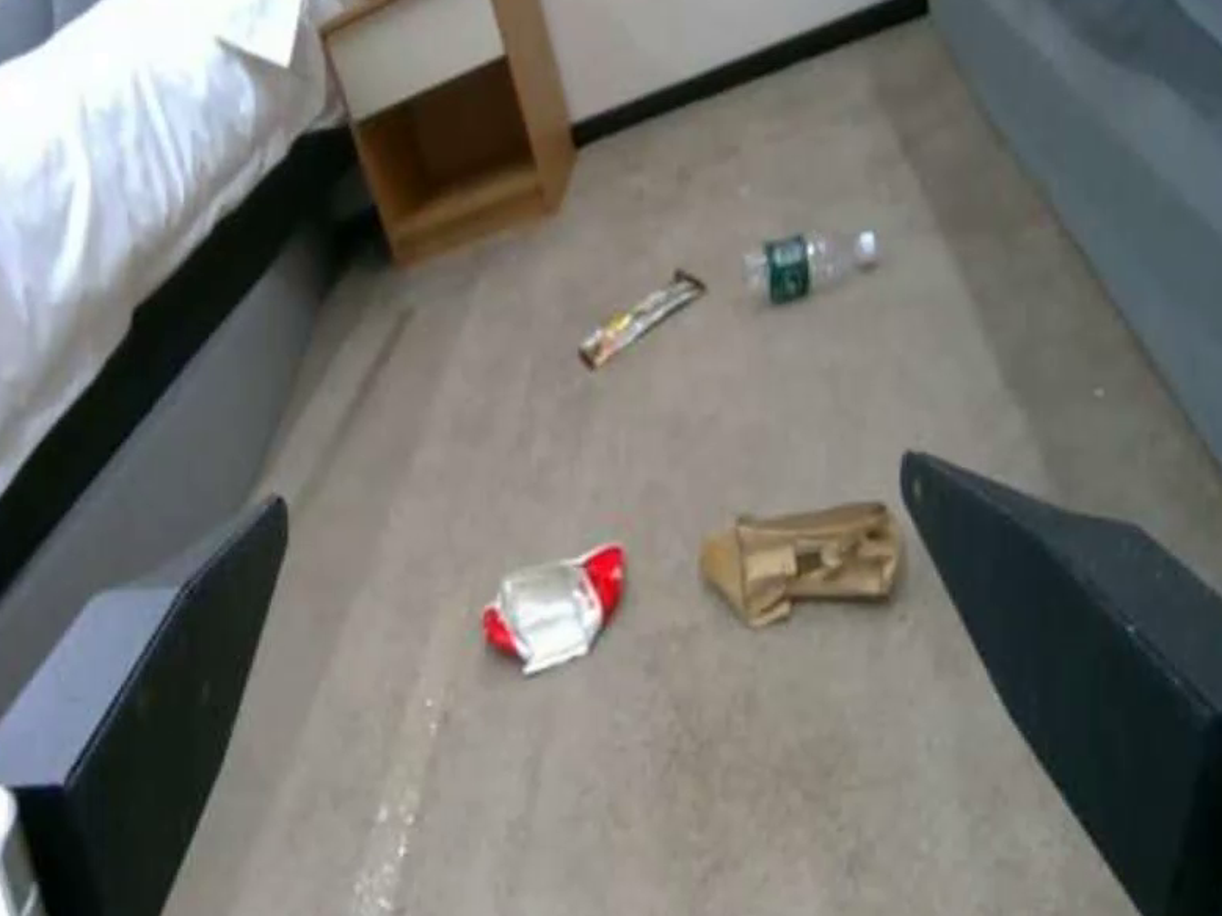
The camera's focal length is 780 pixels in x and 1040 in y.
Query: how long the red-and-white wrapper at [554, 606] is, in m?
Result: 0.148 meters
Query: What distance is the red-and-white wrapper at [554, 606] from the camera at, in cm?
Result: 78.8 centimeters
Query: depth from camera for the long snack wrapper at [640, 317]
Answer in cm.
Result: 120.0 centimeters
